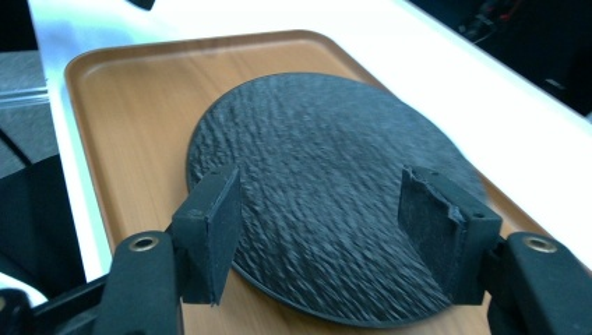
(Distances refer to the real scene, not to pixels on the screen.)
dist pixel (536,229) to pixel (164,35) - 37.8 centimeters
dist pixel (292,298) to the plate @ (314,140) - 11.5 centimeters
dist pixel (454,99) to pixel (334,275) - 28.0 centimeters
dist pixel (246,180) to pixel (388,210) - 9.1 centimeters
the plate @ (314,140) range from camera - 22.3 centimeters
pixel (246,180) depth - 18.6 centimeters
